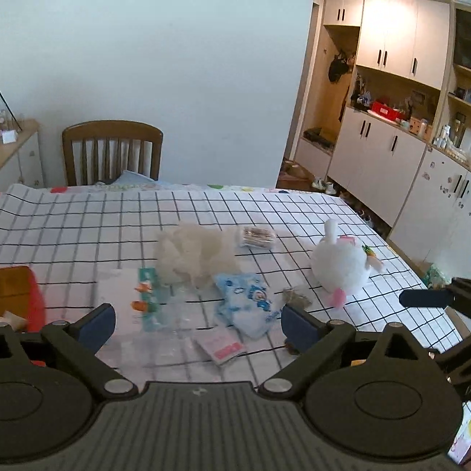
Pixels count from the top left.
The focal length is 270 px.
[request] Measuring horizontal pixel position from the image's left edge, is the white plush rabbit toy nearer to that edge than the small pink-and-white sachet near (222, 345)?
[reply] no
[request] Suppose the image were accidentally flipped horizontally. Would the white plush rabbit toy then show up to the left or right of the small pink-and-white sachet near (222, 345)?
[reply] left
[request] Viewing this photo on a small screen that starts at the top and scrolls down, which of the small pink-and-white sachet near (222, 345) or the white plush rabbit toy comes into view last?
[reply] the small pink-and-white sachet
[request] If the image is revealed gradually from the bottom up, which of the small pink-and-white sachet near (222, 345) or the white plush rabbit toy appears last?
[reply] the white plush rabbit toy
